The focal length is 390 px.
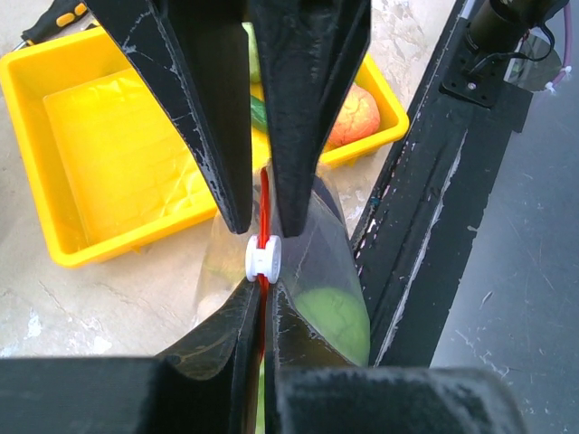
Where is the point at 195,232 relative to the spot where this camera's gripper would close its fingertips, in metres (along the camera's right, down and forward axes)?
(-0.092, -0.008, 0.271)

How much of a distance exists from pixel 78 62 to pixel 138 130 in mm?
99

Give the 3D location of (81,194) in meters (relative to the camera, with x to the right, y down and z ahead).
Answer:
(-0.227, -0.024, 0.422)

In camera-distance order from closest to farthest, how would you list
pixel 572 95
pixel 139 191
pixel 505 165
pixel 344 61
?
pixel 344 61 → pixel 139 191 → pixel 505 165 → pixel 572 95

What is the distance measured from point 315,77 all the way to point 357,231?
35.1cm

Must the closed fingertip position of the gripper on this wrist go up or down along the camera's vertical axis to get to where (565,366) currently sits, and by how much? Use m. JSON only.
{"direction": "down", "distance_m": 0.127}

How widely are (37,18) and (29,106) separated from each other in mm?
168

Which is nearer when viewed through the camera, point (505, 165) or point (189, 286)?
point (189, 286)

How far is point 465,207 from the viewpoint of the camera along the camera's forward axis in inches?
17.45

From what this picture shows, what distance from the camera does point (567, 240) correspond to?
0.437 m

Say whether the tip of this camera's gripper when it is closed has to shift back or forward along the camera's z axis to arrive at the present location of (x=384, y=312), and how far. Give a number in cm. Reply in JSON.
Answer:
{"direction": "forward", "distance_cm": 25.5}

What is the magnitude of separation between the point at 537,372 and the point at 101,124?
54.2 centimetres

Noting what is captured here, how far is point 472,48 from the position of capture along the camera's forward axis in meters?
0.504

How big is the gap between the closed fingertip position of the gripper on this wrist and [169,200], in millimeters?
308

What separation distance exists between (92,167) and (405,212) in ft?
1.162

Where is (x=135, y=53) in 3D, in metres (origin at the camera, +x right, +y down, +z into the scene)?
(-0.039, -0.041, 0.097)

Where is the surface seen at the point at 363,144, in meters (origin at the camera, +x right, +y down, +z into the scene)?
(0.074, -0.073, 0.395)

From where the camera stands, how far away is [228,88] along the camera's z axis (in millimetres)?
119

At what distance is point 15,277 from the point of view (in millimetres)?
393

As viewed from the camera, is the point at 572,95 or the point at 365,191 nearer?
the point at 365,191

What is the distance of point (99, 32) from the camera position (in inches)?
16.45

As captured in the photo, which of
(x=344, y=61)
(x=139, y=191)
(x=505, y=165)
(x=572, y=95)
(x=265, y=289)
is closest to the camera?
(x=344, y=61)

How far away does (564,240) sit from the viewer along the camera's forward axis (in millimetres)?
437

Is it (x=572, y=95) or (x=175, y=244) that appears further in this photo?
(x=572, y=95)

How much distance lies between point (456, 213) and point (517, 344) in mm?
148

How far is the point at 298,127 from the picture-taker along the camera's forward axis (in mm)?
104

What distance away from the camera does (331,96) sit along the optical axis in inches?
4.03
